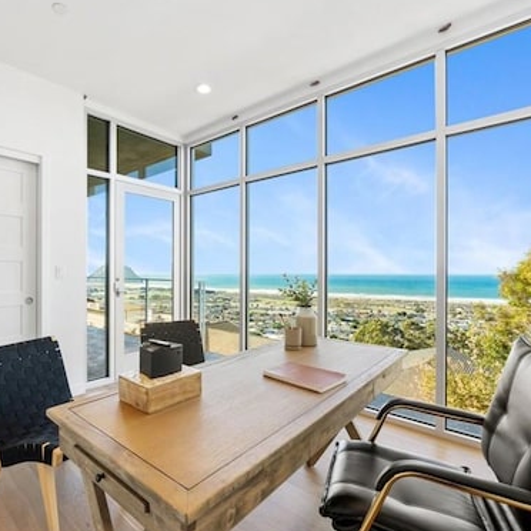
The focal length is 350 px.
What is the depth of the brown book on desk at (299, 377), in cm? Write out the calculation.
Opposite edges: (267, 369), (341, 385)
Actual span ≈ 33.5 cm
Apparent span = √((341 − 267)² + (385 − 369)²) = 76 px
Distance from the camera = focal length × actual span / apparent span = 350 × 33.5 / 76 = 154.3 cm
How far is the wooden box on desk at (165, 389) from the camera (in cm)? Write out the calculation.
Opposite edges: (118, 396), (202, 384)
Actual span ≈ 30.2 cm
Apparent span = √((202 − 118)² + (396 − 384)²) = 85 px
Distance from the camera = focal length × actual span / apparent span = 350 × 30.2 / 85 = 124.4 cm
